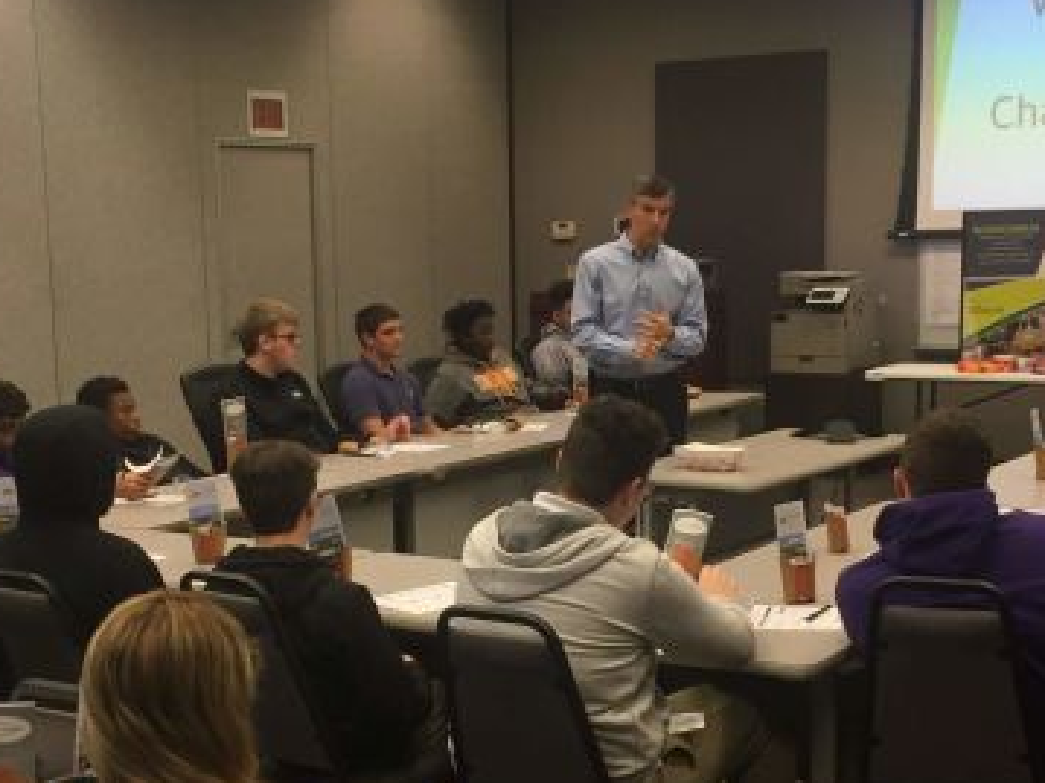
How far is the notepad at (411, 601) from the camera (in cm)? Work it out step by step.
Edges: (377, 606), (455, 593)
Real size ≈ 18.0 cm
Size in pixels = √((455 - 377)² + (606 - 593)²) = 79 px
Focal length ≈ 1450 px
Depth = focal length × real size / size in pixels = 1450 × 18.0 / 79 = 330.4 cm
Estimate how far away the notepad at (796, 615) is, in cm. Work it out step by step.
Edges: (749, 617), (840, 617)
Real size ≈ 19.3 cm
Size in pixels = 840 - 749 = 91 px
Depth = focal length × real size / size in pixels = 1450 × 19.3 / 91 = 307.5 cm
